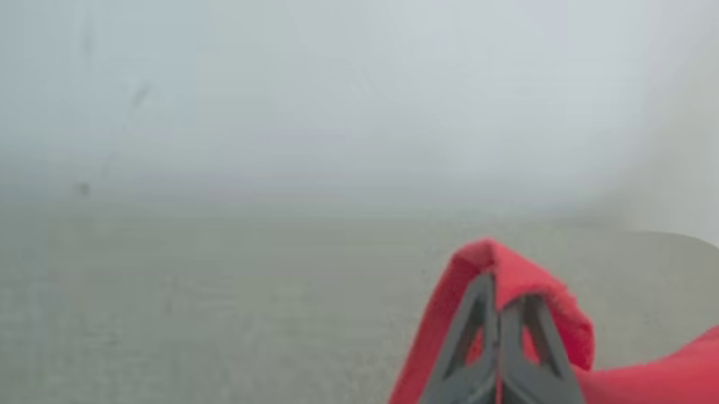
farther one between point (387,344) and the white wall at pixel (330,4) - The white wall at pixel (330,4)
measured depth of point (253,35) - 407 mm
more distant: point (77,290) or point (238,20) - Point (238,20)
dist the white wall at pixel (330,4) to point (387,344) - 229 mm
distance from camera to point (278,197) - 505 mm
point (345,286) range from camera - 360 mm
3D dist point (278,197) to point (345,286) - 165 mm
